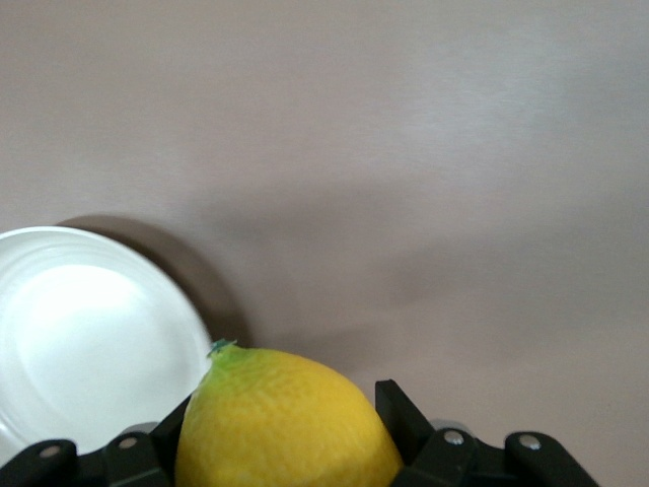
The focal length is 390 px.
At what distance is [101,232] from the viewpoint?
27.1cm

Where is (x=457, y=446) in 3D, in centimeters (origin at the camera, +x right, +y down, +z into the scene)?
(3.5, 5.5, 10.6)

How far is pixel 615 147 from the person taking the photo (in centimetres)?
23.0

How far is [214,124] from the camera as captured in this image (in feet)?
0.820

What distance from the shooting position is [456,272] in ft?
0.833

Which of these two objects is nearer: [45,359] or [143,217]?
[143,217]

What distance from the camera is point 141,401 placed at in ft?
0.936

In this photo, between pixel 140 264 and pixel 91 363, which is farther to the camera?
pixel 91 363

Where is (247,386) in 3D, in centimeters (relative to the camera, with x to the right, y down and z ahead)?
(-2.4, 4.3, 11.9)

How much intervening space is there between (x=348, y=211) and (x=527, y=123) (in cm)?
11.9

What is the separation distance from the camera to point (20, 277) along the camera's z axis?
0.899ft

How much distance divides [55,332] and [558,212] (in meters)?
0.354

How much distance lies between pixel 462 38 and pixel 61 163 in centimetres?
27.0

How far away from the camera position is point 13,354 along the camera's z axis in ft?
0.950

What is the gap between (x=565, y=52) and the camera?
0.731 ft

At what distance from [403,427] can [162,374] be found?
218mm

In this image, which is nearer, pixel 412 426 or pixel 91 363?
pixel 412 426

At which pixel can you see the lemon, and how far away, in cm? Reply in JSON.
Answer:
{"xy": [289, 418], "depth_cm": 11.0}
